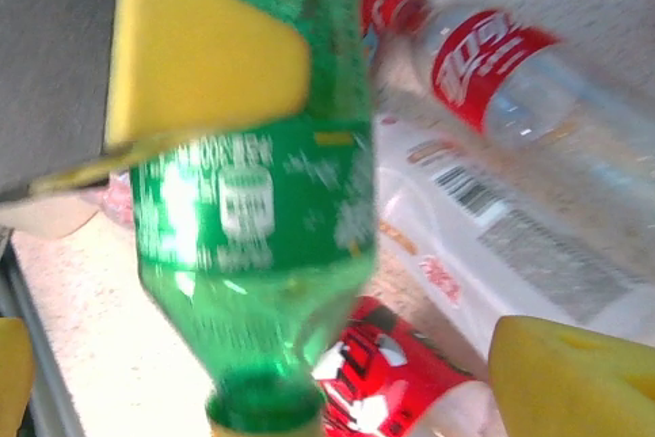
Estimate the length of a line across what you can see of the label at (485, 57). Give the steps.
True size ≈ 5.3 cm
Endpoints: (446, 105), (515, 23)
Size in pixels = √((515 − 446)² + (105 − 23)²) = 107 px
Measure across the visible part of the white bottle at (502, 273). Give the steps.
True size ≈ 6.2 cm
Endpoints: (461, 333), (545, 213)
Size in pixels = √((545 − 461)² + (333 − 213)²) = 146 px
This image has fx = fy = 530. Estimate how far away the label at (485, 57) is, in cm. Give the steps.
Depth = focal length × true size ÷ size in pixels = 530 × 5.3 ÷ 107 = 26.3 cm
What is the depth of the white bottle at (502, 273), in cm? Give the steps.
Depth = focal length × true size ÷ size in pixels = 530 × 6.2 ÷ 146 = 22.5 cm
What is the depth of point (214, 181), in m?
0.10
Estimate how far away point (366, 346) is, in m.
0.23
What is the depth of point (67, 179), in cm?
9.8
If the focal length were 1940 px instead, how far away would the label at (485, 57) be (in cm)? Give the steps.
Depth = focal length × true size ÷ size in pixels = 1940 × 5.3 ÷ 107 = 96.1 cm
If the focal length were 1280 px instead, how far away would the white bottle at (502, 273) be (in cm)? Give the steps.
Depth = focal length × true size ÷ size in pixels = 1280 × 6.2 ÷ 146 = 54.4 cm
